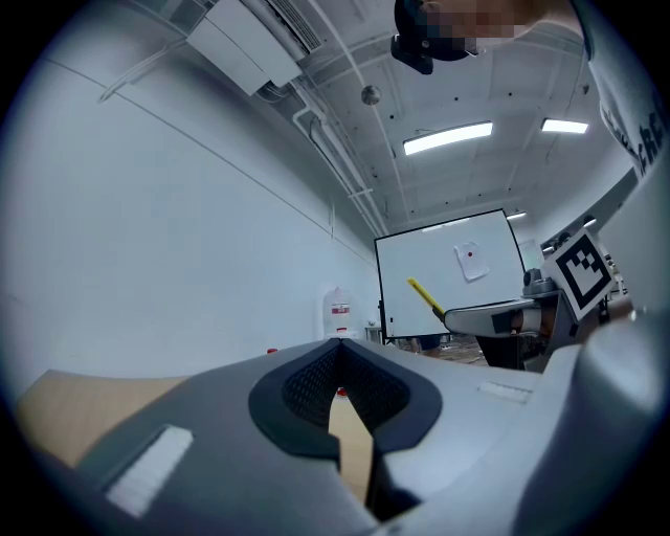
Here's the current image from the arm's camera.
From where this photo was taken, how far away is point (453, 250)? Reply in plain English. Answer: Its depth is about 100.9 cm.
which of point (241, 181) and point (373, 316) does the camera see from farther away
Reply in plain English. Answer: point (373, 316)
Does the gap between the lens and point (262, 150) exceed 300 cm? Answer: no
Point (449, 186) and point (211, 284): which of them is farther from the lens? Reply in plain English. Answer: The more distant is point (449, 186).
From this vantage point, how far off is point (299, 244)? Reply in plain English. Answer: Roughly 145.6 cm.
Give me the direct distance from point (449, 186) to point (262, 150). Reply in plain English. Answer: ~388.5 cm
